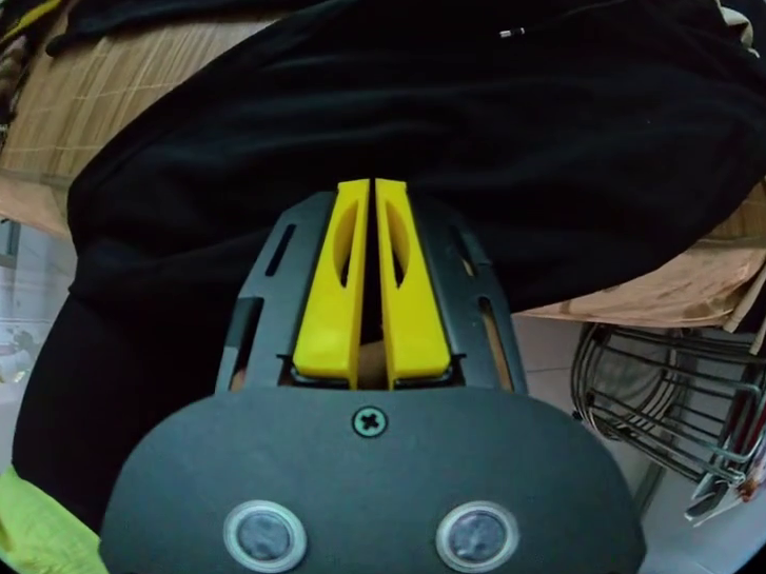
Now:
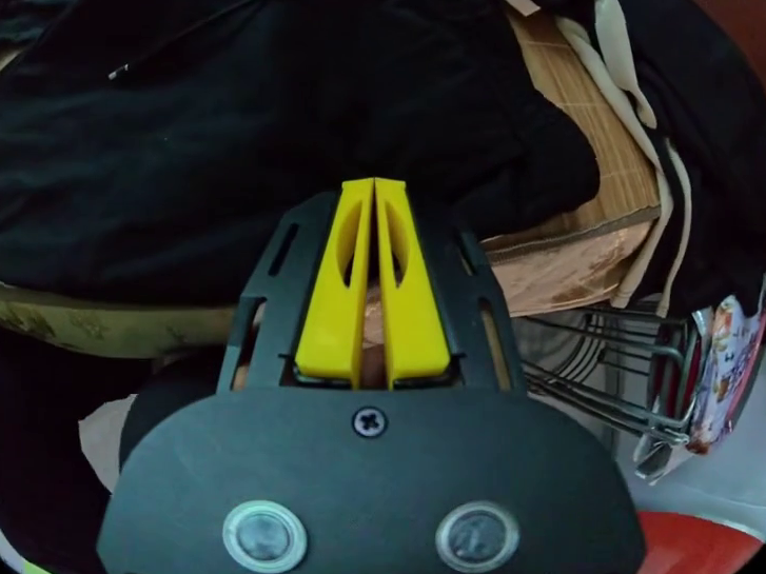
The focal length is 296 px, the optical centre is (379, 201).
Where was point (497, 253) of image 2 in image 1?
[692, 243]
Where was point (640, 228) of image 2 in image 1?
[759, 256]
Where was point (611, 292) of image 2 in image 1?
[727, 315]
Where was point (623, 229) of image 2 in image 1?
[755, 249]
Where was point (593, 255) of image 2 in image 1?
[730, 270]
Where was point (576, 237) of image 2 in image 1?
[732, 245]
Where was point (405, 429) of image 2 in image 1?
on the gripper
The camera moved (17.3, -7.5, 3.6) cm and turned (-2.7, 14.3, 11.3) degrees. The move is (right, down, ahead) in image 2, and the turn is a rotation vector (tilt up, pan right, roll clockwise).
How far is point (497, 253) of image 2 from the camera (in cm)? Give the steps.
In image 1: (692, 243)
Lens distortion: too large to triangulate
Depth by eye ≈ 25.2 cm
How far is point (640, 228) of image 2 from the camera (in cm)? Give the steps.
In image 1: (759, 256)
Lens distortion: too large to triangulate
Depth by eye ≈ 28.8 cm
